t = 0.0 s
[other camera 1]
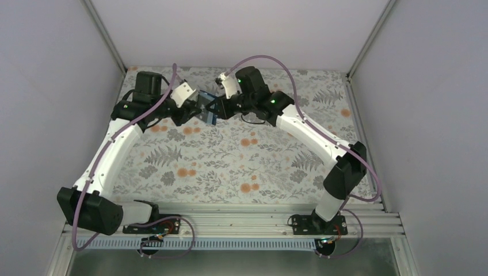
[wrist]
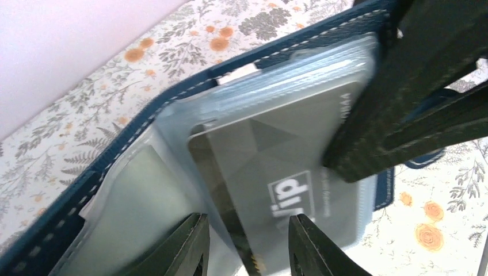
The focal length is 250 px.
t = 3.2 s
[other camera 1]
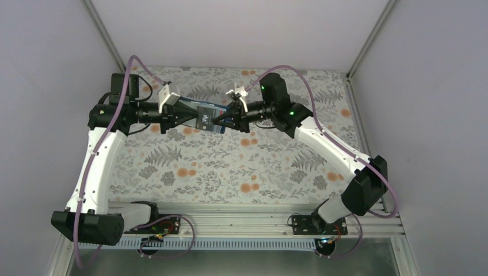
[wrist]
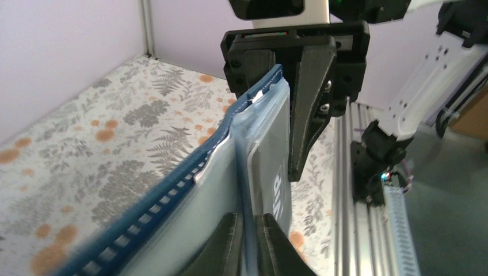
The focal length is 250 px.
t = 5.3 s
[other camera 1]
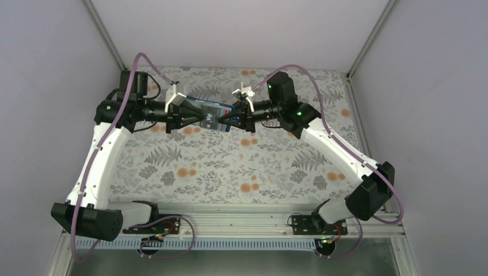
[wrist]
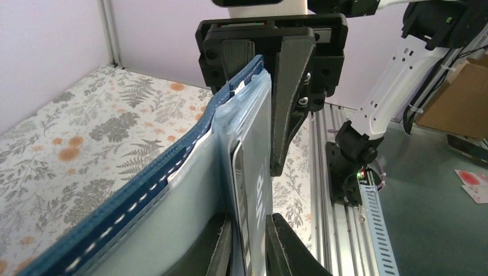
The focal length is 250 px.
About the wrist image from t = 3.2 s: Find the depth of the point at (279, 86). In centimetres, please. 12.8
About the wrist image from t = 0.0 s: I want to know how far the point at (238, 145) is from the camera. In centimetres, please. 7.4
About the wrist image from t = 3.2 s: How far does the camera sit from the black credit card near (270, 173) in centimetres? 10.7
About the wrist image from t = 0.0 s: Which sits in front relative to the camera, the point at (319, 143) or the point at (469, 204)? point at (319, 143)
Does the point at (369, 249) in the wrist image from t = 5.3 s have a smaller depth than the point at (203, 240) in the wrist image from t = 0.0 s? no
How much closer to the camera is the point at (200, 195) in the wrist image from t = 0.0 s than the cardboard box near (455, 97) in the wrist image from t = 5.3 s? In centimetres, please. 67.1
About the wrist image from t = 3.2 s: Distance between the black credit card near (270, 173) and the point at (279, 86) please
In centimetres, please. 4.7
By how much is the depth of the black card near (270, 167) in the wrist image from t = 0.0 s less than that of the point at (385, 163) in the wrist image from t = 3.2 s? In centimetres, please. 45.7
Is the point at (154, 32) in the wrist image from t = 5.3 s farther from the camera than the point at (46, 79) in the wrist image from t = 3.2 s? yes
